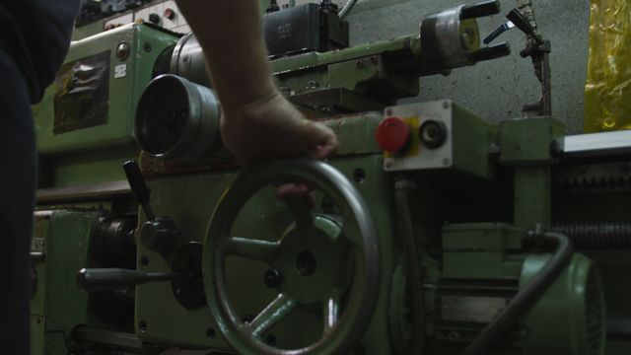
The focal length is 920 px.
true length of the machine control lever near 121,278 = 13.2 cm
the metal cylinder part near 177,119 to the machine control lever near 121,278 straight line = 19.2 cm
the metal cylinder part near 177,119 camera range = 106.4 cm
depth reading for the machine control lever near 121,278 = 104.5 cm
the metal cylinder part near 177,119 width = 9.9 cm
